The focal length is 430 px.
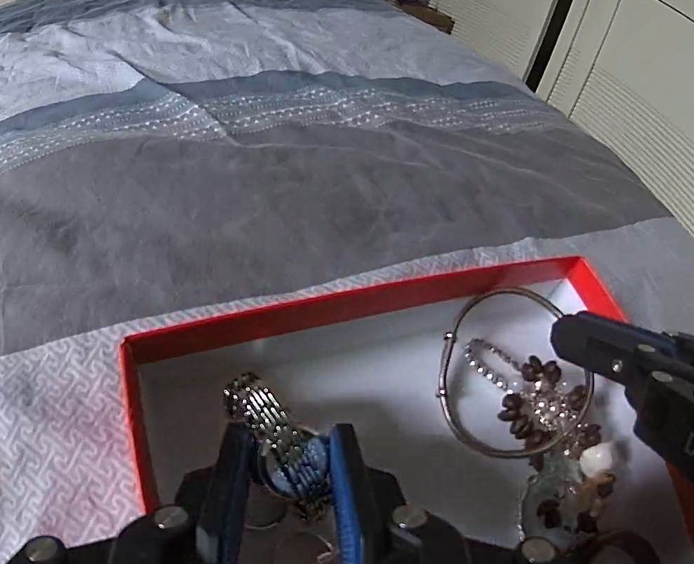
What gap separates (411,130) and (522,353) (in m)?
0.209

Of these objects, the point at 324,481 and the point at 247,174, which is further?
the point at 247,174

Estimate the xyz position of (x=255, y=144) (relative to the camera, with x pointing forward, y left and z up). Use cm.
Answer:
(26.6, 5.7, 9.0)

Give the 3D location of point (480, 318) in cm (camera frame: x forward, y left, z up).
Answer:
(18.6, -6.0, -1.5)

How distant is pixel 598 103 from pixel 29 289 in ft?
4.446

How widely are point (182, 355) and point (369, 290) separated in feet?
0.210

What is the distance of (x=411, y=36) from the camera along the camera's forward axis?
0.593 meters

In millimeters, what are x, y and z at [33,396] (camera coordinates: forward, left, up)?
(123, 115, -40)

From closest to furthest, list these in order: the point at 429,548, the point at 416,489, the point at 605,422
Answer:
the point at 429,548 < the point at 416,489 < the point at 605,422

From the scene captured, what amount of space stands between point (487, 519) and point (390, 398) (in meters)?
0.061

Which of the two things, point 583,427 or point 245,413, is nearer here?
point 245,413

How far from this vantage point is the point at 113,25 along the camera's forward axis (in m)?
0.435

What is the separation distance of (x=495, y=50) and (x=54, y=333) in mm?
1565

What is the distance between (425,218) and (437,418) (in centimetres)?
12.1

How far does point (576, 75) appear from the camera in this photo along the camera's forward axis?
3.500ft

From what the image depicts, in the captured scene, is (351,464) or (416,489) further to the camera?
(416,489)

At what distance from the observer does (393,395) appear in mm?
160

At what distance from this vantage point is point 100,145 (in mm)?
236

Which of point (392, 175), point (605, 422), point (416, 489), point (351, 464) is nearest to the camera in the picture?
point (351, 464)

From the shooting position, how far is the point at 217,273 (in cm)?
18.2

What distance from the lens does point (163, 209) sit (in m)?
0.204

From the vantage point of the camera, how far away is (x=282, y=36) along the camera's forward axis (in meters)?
0.461

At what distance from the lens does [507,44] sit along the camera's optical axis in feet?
4.072
